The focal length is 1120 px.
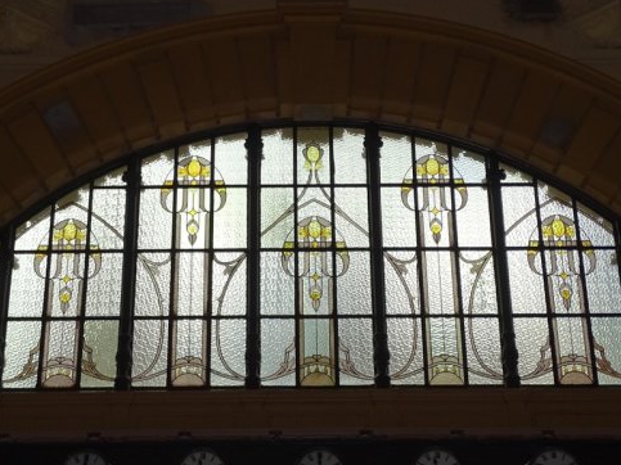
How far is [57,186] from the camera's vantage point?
42.5ft

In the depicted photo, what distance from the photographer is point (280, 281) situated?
12512mm

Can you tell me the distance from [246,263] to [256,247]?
0.74 ft

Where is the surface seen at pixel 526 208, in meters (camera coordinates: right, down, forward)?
(2.50, -0.27, 13.07)

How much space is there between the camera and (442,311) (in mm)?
12384

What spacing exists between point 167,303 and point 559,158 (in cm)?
475

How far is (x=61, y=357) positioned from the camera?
39.6ft

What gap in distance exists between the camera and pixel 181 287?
1249cm

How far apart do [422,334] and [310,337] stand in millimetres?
1223

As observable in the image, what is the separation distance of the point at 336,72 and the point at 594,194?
10.8ft

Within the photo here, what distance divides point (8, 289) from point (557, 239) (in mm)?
6226

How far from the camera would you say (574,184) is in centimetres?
1308

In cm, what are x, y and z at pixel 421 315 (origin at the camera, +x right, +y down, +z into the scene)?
(122, 91, 1236)

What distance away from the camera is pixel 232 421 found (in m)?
11.6

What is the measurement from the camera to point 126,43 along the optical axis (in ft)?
40.7

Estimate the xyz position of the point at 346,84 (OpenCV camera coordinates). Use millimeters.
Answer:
(416, -1719, 13028)

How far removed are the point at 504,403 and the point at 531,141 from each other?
3116 millimetres

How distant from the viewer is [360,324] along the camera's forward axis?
12.3 metres
